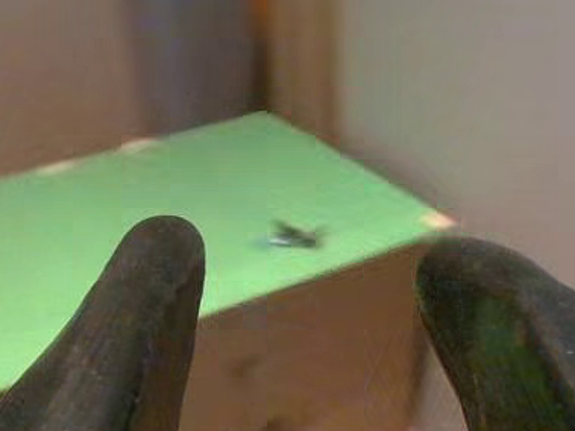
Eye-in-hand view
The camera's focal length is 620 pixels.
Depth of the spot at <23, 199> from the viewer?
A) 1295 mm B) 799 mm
B
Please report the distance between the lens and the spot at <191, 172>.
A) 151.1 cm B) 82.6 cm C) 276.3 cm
B
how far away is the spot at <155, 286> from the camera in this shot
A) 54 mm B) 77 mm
B
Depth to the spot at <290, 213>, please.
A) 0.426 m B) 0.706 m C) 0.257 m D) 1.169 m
B
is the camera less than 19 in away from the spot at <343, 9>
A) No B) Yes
A
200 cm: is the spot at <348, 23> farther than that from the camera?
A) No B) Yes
A
